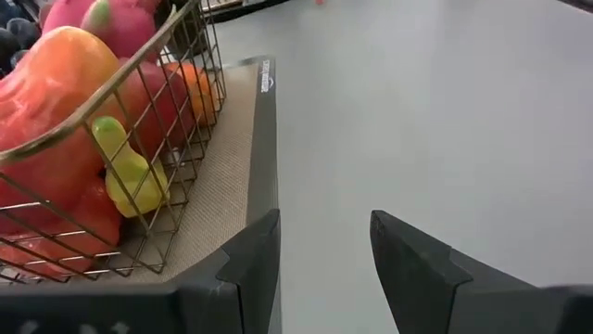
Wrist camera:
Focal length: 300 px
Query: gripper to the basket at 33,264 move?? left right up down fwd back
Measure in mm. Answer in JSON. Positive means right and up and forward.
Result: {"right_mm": -167, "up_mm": -57, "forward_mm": 49}
